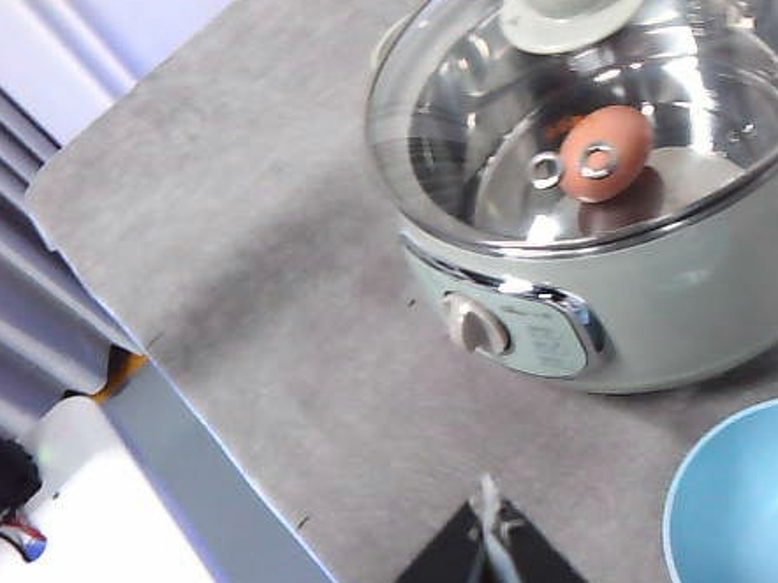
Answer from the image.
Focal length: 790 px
the lid at (734,46) forward offset from the fingertips along the tool axis (centimeters): 33.7
the brown egg at (606,147) forward offset from the fingertips along the tool axis (centimeters): 30.9
the lid at (734,46) left-right offset relative to the gripper (centimeters; positive means right): 13.0
